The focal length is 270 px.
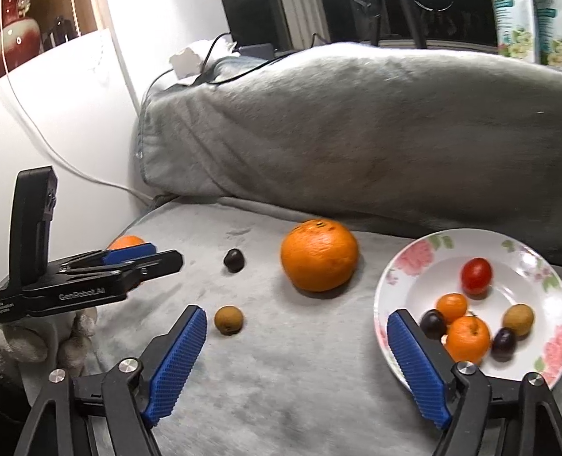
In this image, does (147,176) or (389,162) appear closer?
(389,162)

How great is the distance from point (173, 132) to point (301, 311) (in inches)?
14.10

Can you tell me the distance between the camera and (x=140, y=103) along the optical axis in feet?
1.436

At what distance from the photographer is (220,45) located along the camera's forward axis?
335mm

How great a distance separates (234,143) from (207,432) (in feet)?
1.034

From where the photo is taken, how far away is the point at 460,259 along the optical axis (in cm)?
21.5

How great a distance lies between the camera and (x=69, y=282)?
0.439 feet

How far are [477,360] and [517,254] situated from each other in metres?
0.118

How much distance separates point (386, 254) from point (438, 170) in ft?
0.336

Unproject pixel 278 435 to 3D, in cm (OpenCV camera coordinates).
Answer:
(-0.4, 14.7, 15.3)

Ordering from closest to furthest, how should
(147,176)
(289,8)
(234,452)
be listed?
(234,452) < (147,176) < (289,8)

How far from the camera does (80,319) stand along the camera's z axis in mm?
179

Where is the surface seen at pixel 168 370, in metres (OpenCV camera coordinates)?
(-0.038, 0.047, 0.076)

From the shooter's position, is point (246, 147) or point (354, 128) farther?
point (246, 147)

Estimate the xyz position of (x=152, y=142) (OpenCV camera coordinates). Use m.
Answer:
(-0.230, -0.153, 0.432)

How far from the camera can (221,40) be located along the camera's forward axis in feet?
1.103

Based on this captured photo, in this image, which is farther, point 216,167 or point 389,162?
point 216,167

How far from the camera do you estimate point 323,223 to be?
0.831 ft

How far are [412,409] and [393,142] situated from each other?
8.55 inches

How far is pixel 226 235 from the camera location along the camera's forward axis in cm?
36.6

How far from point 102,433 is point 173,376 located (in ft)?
0.698

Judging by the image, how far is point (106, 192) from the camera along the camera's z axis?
43.0cm

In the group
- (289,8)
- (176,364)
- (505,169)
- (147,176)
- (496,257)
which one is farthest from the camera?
(289,8)
